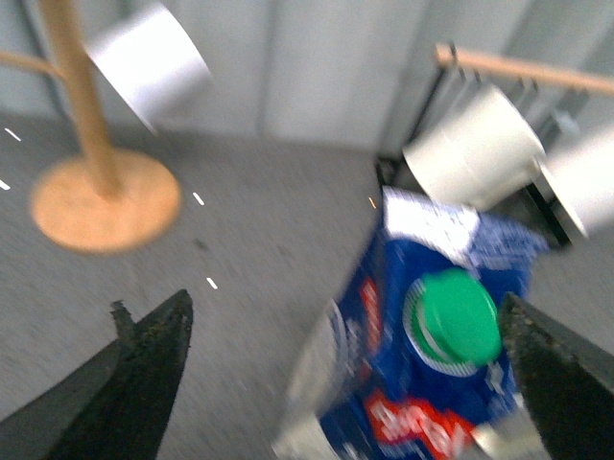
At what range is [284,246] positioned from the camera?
1.275ft

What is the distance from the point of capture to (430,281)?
0.129m

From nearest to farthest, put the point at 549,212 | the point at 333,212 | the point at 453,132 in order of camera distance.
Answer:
1. the point at 453,132
2. the point at 333,212
3. the point at 549,212

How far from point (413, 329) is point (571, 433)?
0.174ft

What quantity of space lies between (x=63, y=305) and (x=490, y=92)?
404 mm

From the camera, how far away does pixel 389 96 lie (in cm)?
48.8

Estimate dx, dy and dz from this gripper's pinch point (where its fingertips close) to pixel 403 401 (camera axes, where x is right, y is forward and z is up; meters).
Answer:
(0.022, 0.023, -0.036)

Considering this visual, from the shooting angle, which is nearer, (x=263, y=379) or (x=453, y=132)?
(x=263, y=379)

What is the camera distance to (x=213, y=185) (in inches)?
16.67

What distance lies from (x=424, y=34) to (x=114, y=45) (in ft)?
1.111

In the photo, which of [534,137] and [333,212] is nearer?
[534,137]

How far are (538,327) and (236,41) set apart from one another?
40.9 centimetres

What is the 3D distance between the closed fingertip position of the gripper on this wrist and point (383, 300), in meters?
0.033

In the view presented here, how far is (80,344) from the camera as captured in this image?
0.936ft

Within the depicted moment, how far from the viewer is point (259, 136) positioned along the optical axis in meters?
0.500

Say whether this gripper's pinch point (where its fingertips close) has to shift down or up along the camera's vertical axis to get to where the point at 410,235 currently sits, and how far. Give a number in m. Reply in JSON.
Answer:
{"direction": "up", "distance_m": 0.019}

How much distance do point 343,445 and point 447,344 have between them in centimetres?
7.5

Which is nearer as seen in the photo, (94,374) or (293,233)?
(94,374)

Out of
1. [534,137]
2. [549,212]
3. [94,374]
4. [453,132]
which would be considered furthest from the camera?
[549,212]

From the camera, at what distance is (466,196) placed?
1.200 ft

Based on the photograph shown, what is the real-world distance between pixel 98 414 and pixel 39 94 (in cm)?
49.3

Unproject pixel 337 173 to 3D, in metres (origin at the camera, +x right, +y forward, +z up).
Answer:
(0.039, 0.483, 0.078)

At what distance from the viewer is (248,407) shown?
281mm

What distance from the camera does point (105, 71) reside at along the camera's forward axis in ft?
0.879

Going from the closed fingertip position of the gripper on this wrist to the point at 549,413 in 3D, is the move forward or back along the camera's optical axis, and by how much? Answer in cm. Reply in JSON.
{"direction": "back", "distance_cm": 1.9}

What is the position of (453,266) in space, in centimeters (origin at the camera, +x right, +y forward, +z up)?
(5.2, 13.4, -1.1)

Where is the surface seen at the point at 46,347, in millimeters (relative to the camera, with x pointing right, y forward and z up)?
(-191, 279, -82)
